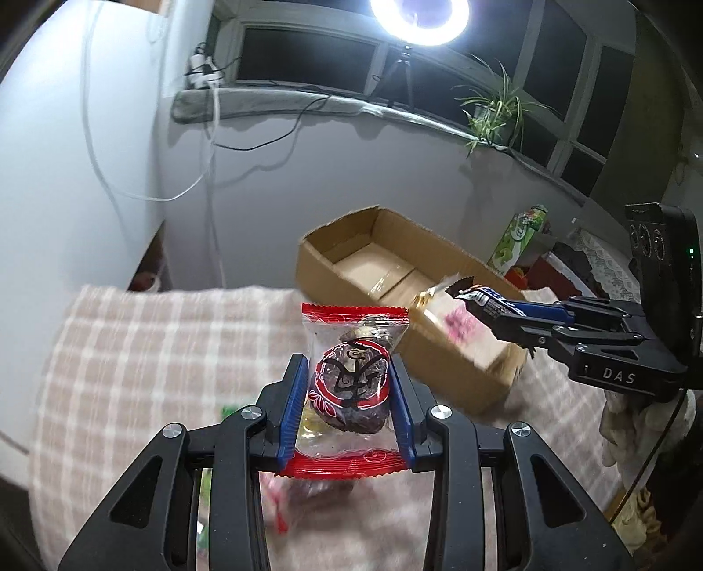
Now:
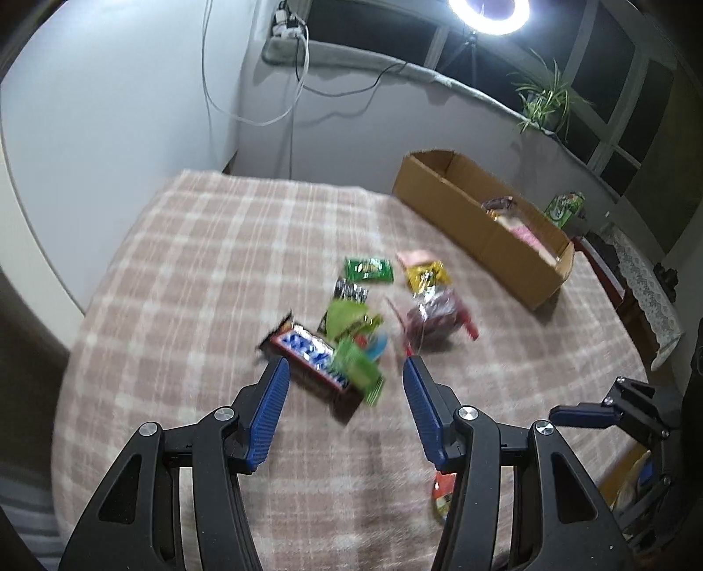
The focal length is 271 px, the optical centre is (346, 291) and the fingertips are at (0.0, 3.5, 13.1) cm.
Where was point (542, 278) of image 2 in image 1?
[481, 385]
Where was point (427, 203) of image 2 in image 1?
[332, 300]
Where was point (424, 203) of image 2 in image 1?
[329, 299]
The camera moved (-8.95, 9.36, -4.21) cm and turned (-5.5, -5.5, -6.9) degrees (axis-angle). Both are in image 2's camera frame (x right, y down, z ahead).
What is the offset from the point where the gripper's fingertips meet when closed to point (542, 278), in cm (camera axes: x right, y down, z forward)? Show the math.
Match in image 1: (481, 385)
Lens distortion: too large to triangulate
Depth ≈ 24.4 cm
Right of the camera ≈ 21.9 cm
Down from the camera ≈ -1.5 cm
Offset = (right, down, depth) - fingertips = (21.9, -1.5, 24.4) - (0.0, 3.5, 13.1) = (21.9, -5.0, 11.3) cm
Between the fingers? no
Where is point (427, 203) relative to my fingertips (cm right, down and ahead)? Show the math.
Match in image 1: (332, 300)
Lens distortion: too large to triangulate
Depth ≈ 31.9 cm
Right of the camera ≈ 10.2 cm
Down from the camera ≈ -11.2 cm
Offset = (right, down, depth) - fingertips = (10.2, -11.2, 31.9) - (0.0, 3.5, 13.1) = (10.2, -14.7, 18.8) cm
Between the fingers? no
